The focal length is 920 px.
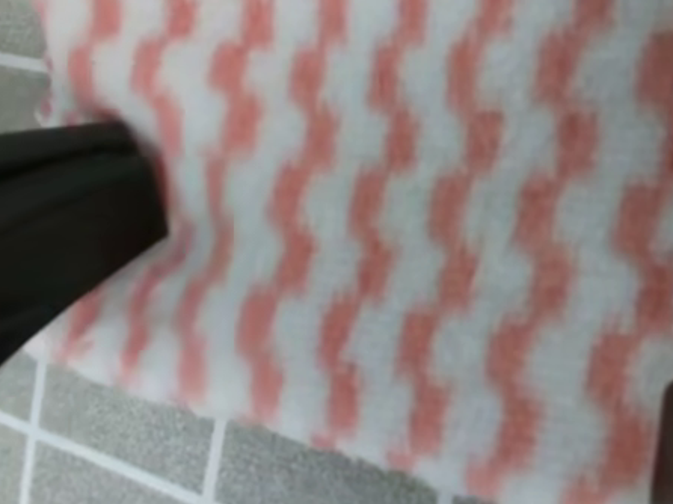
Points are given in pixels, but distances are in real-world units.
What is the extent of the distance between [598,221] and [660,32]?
0.094 feet

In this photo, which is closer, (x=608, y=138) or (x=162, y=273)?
(x=608, y=138)

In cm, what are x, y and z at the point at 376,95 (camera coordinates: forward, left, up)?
(15.5, -0.7, 2.6)

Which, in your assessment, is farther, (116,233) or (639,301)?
(116,233)

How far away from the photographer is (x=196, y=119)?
0.17 meters

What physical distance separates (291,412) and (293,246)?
0.03 meters

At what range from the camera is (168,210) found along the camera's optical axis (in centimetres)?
17.5

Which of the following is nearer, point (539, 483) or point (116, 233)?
point (539, 483)

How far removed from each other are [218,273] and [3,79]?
0.07m

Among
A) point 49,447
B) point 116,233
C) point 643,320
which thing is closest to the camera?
point 643,320

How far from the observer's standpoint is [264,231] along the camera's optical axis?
0.17m

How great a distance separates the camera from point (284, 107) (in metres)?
0.16

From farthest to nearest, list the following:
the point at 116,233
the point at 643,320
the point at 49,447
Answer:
the point at 49,447
the point at 116,233
the point at 643,320

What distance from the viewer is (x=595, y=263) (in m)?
0.14

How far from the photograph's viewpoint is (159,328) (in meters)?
0.17

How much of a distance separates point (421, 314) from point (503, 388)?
0.02 metres

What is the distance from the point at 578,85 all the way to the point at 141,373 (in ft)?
0.31

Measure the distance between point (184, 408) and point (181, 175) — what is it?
4.5 centimetres

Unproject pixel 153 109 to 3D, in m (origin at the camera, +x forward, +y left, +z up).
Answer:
(0.176, 0.035, 0.027)

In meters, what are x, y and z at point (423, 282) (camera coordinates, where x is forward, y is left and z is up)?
(0.151, -0.014, -0.005)

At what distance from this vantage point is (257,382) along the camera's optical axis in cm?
16.1

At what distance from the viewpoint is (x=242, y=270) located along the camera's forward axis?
0.546 ft

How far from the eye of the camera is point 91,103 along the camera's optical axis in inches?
7.23
